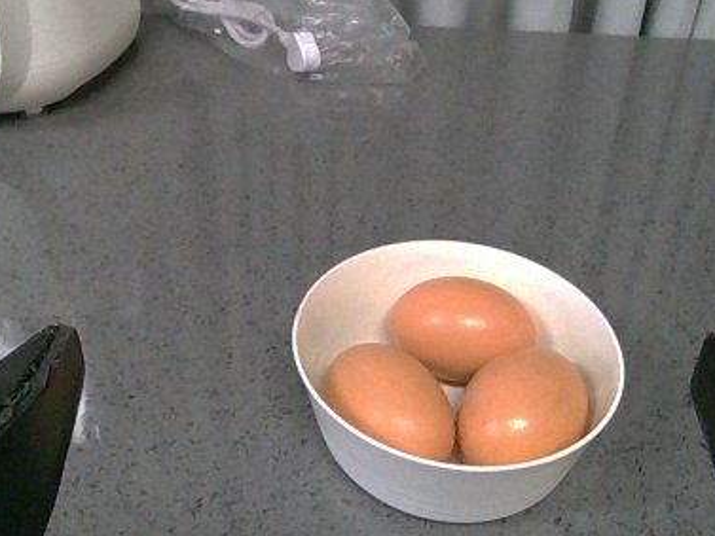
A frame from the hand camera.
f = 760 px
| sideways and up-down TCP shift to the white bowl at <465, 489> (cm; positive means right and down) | +3.9, +13.1 |
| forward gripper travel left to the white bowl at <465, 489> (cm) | 8.1 |
